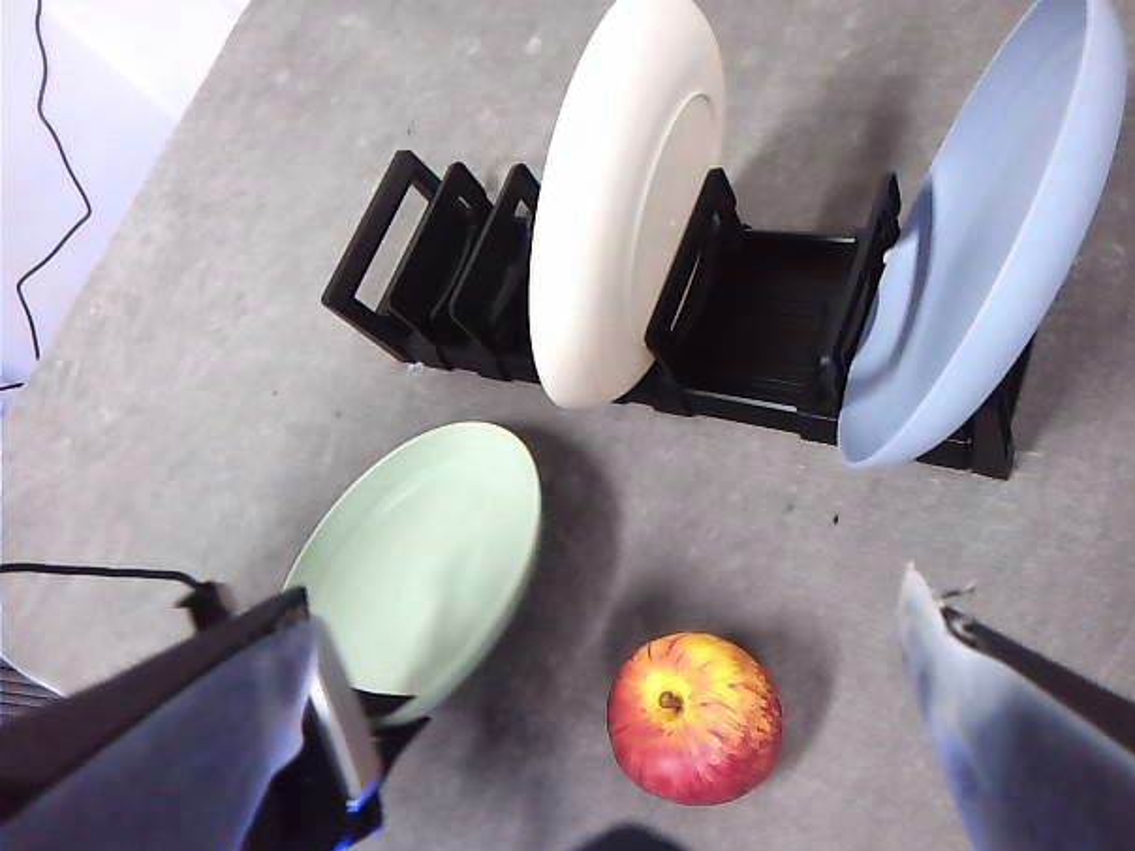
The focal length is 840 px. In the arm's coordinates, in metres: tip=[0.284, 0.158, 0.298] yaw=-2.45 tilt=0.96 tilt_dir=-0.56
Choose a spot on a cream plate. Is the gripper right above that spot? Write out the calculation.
Cream plate: pixel (621, 188)
Going straight down, the gripper lands at: (875, 817)
Error right in the image ≈ -0.043 m
Error up in the image ≈ 0.211 m
Image right, in the arm's axes = (cos(yaw), sin(yaw)) = (cos(-2.45), sin(-2.45)) = (-0.770, -0.638)
Image up, in the arm's axes = (-sin(yaw), cos(yaw)) = (0.638, -0.770)
Move = error right × image right + error up × image up = -0.043 × (-0.770, -0.638) + 0.211 × (0.638, -0.770) = (0.168, -0.135) m
Goal = tip + move = (0.284, 0.158) + (0.168, -0.135) = (0.452, 0.023) m
Distance to move = √(0.168² + (-0.135)²) = 0.216 m
Lined up (within 0.02 m)? 0.216 ≥ 0.02, so no
